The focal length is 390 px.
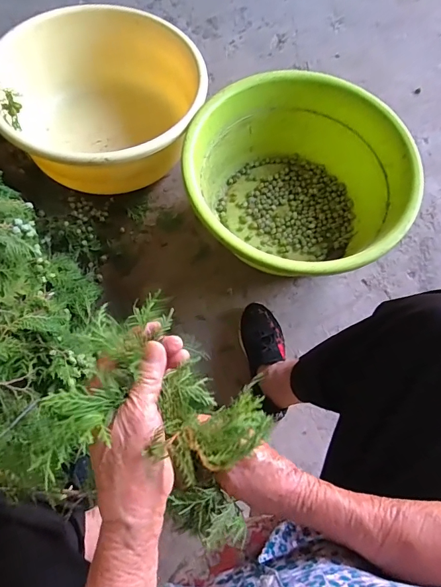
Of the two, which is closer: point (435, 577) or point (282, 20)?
point (435, 577)

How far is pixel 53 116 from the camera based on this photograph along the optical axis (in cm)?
90.7

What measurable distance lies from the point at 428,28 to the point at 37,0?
1086 mm

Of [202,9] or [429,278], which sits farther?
[202,9]

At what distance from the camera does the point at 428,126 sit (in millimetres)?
999

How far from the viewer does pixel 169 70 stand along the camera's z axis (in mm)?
870

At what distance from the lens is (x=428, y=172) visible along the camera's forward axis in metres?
0.959

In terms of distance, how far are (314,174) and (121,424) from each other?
812mm

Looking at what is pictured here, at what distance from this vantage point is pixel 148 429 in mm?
258

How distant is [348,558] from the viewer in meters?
0.330

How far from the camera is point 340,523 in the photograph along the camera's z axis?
318 millimetres

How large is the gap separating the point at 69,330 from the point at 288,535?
0.498 m

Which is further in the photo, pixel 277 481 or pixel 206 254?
pixel 206 254

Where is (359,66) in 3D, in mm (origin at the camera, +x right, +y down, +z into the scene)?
(377, -615, 1061)

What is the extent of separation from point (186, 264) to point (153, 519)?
2.094 ft

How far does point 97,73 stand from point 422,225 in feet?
2.693

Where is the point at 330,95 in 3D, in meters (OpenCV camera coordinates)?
(0.227, -0.411, 0.812)

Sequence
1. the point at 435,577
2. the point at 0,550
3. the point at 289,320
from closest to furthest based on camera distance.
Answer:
the point at 435,577, the point at 0,550, the point at 289,320

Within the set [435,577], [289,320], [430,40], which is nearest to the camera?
[435,577]

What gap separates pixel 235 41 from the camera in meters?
1.080

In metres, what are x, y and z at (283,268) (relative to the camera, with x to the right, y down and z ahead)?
(0.107, -0.042, 0.663)

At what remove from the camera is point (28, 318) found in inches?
25.84

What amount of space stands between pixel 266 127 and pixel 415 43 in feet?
1.810
